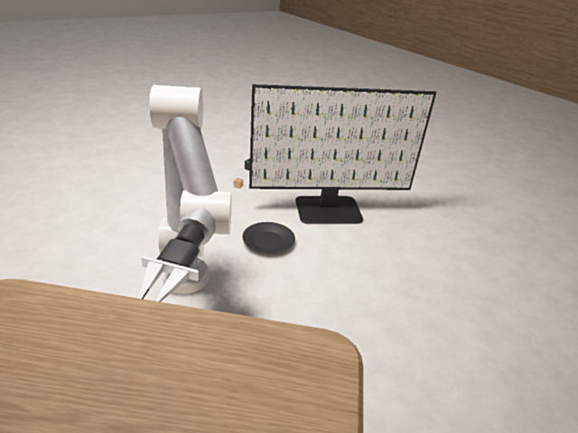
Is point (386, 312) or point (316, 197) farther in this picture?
point (316, 197)

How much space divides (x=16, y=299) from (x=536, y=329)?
1161mm

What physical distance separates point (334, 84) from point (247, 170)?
131.8 cm

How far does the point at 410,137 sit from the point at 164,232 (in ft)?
2.707

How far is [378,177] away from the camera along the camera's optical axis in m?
1.472

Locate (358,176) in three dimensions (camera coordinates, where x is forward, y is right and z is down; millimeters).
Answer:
(1461, 235, -135)

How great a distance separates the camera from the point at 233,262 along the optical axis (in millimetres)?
1262

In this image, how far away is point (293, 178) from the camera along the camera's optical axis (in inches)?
56.54

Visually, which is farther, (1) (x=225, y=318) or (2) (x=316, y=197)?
(2) (x=316, y=197)

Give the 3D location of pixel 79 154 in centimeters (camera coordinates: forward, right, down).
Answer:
(173.4, -83.5, -24.6)

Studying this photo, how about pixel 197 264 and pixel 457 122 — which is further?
pixel 457 122

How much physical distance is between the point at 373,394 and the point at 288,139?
773 mm

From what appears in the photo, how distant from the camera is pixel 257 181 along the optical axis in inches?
56.24

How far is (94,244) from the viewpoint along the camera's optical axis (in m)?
1.279

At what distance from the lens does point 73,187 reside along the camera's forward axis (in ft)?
5.024

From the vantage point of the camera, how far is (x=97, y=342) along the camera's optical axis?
43.7 cm

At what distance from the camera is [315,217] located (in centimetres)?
146.8
